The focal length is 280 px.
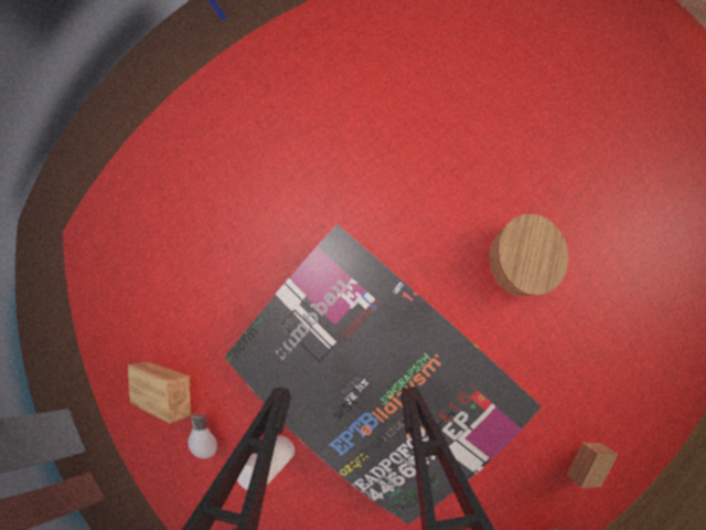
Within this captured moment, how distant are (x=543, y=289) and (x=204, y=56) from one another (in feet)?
8.372

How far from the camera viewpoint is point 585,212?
16.0 cm

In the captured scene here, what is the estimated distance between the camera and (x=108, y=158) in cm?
163.7

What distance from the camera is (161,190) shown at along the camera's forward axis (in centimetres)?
23.6

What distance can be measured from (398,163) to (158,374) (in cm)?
24.9

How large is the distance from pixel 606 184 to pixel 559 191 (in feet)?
0.177

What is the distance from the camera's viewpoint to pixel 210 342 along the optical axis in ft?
0.648

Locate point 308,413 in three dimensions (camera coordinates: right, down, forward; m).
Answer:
(-0.028, 0.093, 0.158)

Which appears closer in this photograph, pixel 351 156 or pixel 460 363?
pixel 460 363

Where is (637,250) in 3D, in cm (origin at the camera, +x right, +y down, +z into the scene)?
(22.9, -1.2, 14.5)

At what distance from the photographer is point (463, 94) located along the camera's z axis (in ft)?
0.631

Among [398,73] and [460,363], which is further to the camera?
[398,73]

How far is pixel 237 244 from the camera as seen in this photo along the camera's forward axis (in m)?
0.206

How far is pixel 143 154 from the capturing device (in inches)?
10.07

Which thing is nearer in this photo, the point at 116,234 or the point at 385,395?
the point at 385,395

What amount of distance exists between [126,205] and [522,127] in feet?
1.326

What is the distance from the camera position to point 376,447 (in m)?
0.147
